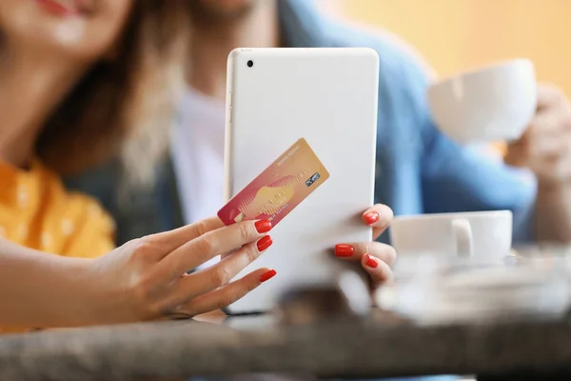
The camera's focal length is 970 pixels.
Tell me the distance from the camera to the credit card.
roughly 0.711 m
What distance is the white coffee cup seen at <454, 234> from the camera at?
roughly 0.769 m
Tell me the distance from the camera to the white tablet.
roughly 0.756 m
